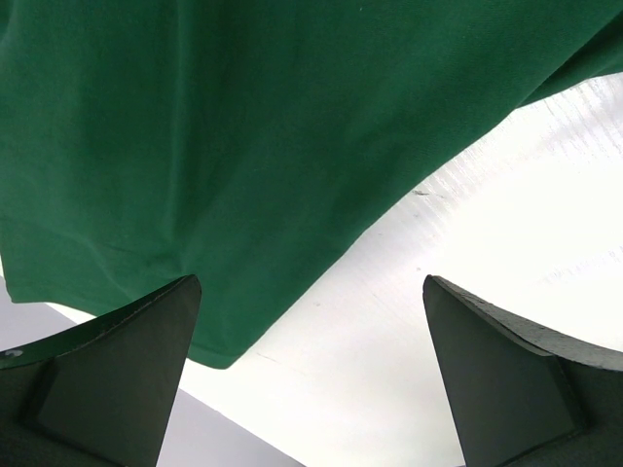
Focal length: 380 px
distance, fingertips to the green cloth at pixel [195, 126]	9 centimetres
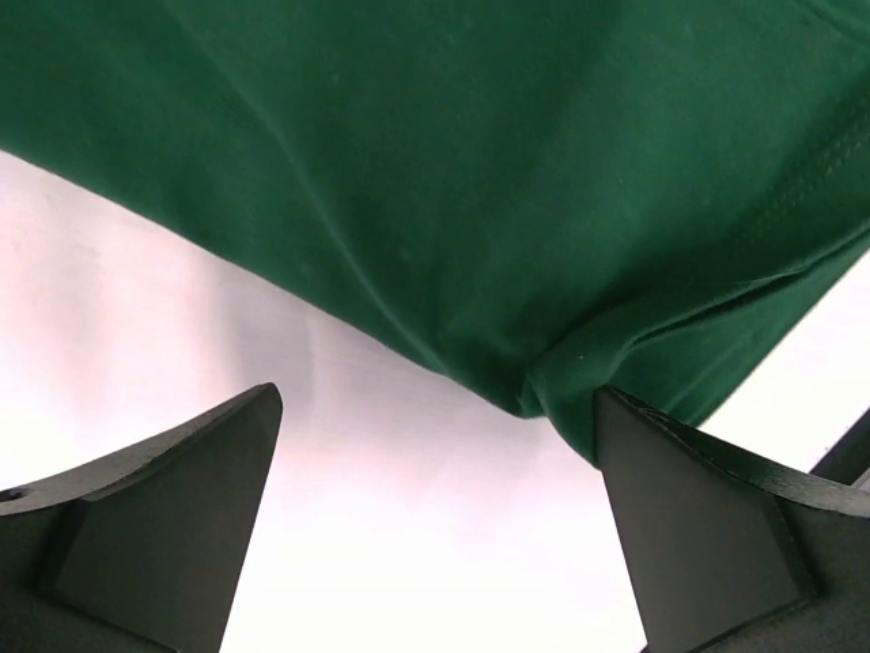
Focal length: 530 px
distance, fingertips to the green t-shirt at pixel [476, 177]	6 centimetres
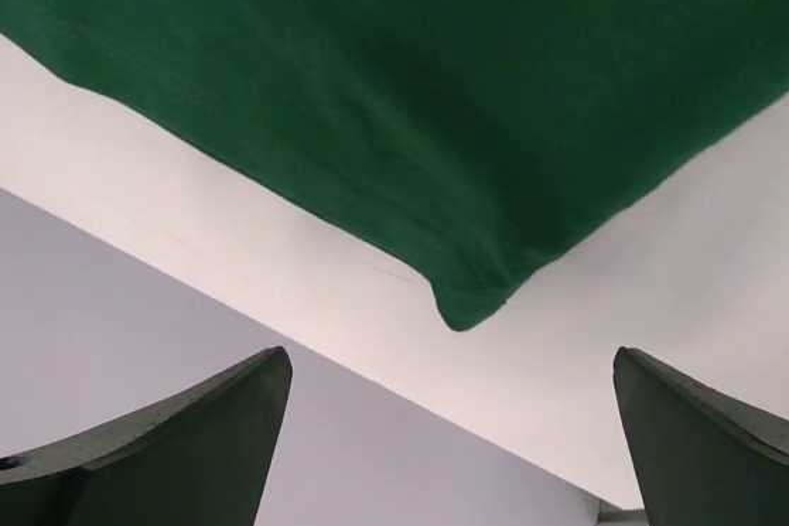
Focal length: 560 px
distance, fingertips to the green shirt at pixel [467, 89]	7 centimetres
